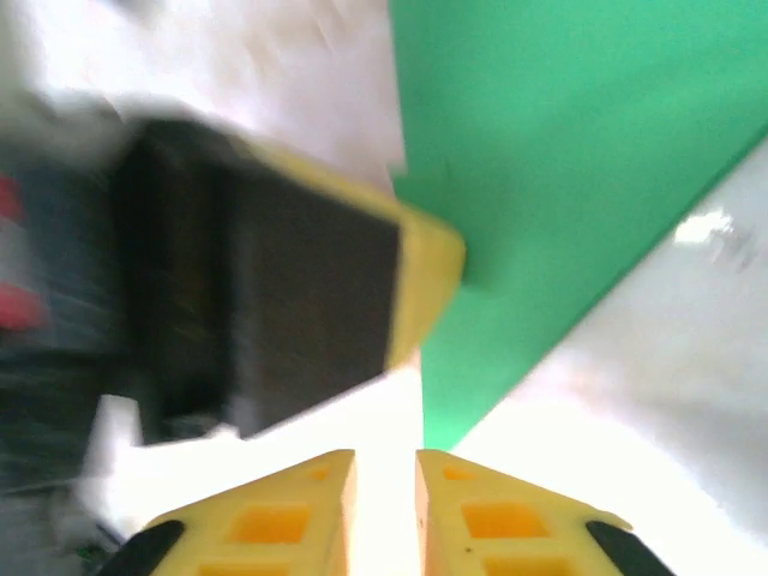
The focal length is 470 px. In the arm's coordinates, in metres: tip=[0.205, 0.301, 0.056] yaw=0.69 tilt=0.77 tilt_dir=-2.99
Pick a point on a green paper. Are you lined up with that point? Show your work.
Green paper: at (569, 126)
Spot straight below the gripper: (500, 406)
Error right in the picture ≈ 0.017 m
Error up in the picture ≈ 0.073 m
Picture right, in the arm's axes = (cos(yaw), sin(yaw)) = (cos(0.69), sin(0.69)) = (0.771, 0.637)
Picture up, in the arm's axes = (-sin(yaw), cos(yaw)) = (-0.637, 0.771)
Move = error right · picture right + error up · picture up = 0.017 · (0.771, 0.637) + 0.073 · (-0.637, 0.771) = (-0.033, 0.067) m
New position = tip + move = (0.205, 0.301) + (-0.033, 0.067) = (0.172, 0.368) m
Length of the move = √((-0.033)² + 0.067²) = 0.075 m
Lined up (within 0.02 m)? 0.075 ≥ 0.02, so no
